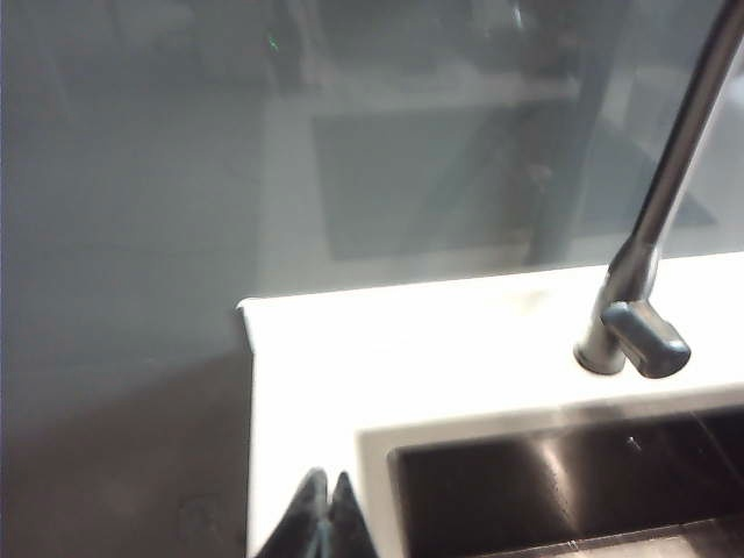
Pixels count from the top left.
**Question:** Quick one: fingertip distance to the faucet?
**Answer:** It's 39.5 cm.

